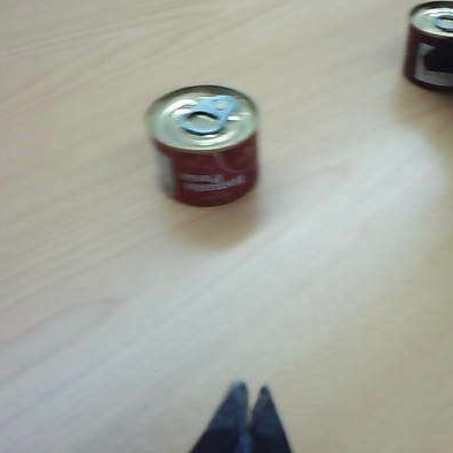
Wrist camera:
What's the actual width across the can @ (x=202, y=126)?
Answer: 47 millimeters
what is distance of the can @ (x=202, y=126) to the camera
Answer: 248 millimeters
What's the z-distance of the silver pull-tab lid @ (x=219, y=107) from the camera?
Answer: 258 millimeters
